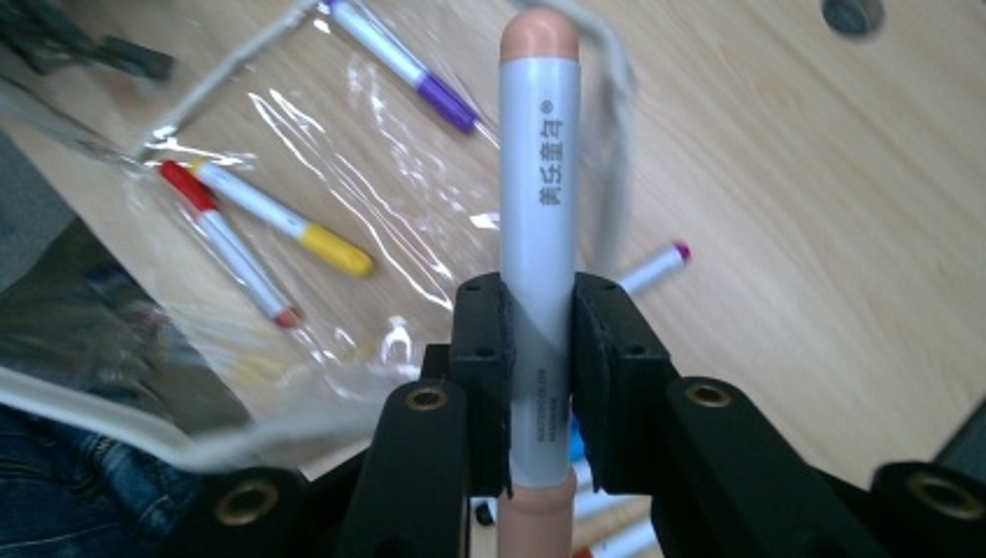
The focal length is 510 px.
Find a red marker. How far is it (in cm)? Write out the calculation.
Location: (233, 252)
Edge pixels: (166, 161), (289, 327)
Size in the image = sqrt((289 - 166)^2 + (327 - 161)^2) = 207 px
Real size ≈ 13.8 cm
Depth = focal length * real size / size in the image = 510 * 13.8 / 207 = 34.0 cm
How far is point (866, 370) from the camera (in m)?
0.34
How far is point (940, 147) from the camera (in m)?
0.37
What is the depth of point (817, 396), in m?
0.34
